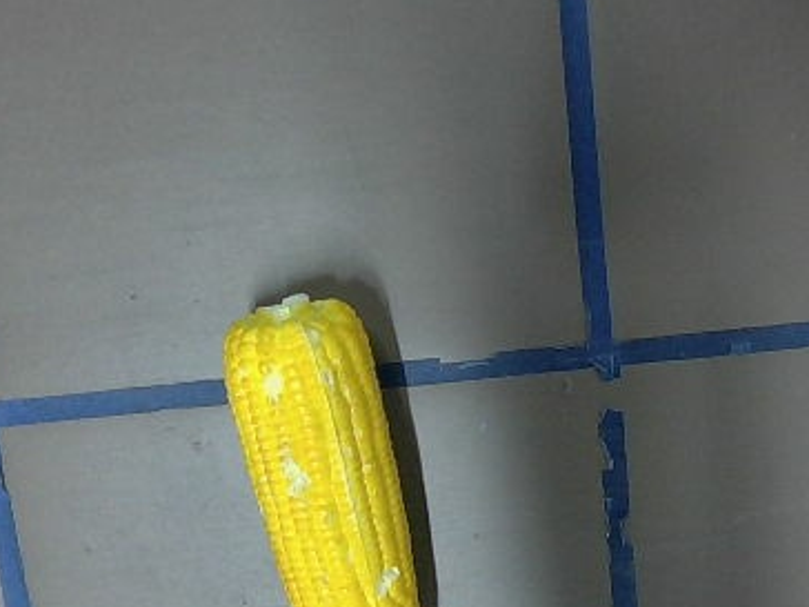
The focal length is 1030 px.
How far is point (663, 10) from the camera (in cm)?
37.0
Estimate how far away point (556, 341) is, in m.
0.393
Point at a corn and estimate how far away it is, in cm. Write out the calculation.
Position in the image: (301, 385)
Endpoints: (274, 550), (405, 516)
Size in pixels = sqrt((405 - 274)**2 + (550 - 516)**2) = 135 px
Real size ~ 4.7 cm
Depth = focal length * real size / size in pixels = 1030 * 4.7 / 135 = 35.9 cm
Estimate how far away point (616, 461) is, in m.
0.403
